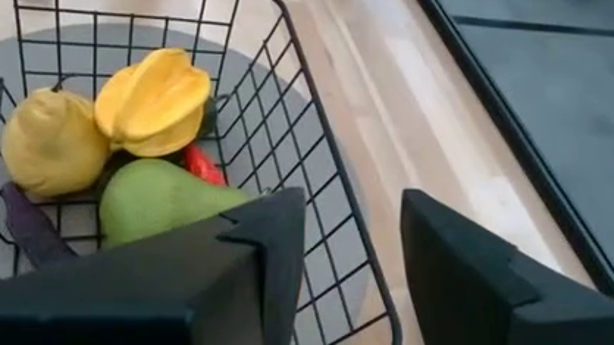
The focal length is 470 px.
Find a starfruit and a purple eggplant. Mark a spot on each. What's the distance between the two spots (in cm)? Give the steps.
Starfruit: pixel (150, 99), depth ~ 32.9 cm
Purple eggplant: pixel (30, 231), depth ~ 29.3 cm
Difference across the image ~ 10.8 cm
Depth difference = 32.9 - 29.3 = 3.6 cm
Straight-line distance = sqrt(difference across the image**2 + depth difference**2) = sqrt(10.8**2 + 3.6**2) = 11.4 cm
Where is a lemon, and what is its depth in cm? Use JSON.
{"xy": [52, 143], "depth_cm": 29.6}
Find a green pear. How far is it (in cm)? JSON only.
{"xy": [162, 201], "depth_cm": 28.0}
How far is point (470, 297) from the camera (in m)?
0.069
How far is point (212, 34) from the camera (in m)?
0.501
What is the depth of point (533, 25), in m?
2.885
